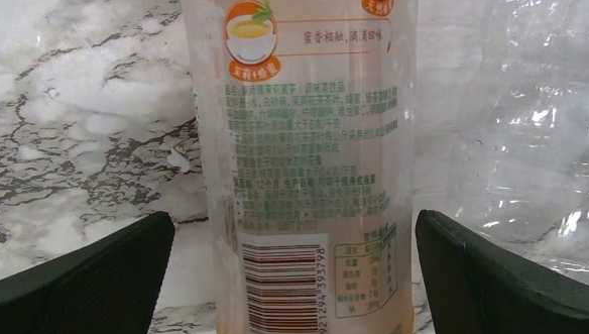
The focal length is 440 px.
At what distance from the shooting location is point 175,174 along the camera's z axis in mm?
162

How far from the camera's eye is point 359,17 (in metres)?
0.095

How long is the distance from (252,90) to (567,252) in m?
0.177

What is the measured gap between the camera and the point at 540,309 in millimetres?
71

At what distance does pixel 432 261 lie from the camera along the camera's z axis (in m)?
0.131

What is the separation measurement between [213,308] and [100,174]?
0.069 metres

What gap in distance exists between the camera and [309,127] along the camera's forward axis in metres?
0.102

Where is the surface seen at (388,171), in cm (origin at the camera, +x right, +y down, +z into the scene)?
(2.4, 0.1, 11.1)

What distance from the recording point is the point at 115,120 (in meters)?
0.153

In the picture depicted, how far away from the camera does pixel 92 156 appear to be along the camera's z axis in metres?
0.156

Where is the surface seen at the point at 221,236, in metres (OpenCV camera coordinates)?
(-0.019, 0.018, 0.117)

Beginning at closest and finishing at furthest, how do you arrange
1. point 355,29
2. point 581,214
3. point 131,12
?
1. point 355,29
2. point 131,12
3. point 581,214

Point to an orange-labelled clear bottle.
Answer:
(317,120)

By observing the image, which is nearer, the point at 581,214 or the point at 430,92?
the point at 430,92

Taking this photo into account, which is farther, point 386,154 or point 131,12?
point 131,12

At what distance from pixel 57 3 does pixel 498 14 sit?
0.153 meters

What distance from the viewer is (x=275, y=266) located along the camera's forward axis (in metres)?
0.111

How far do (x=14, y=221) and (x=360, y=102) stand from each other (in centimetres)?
13.3
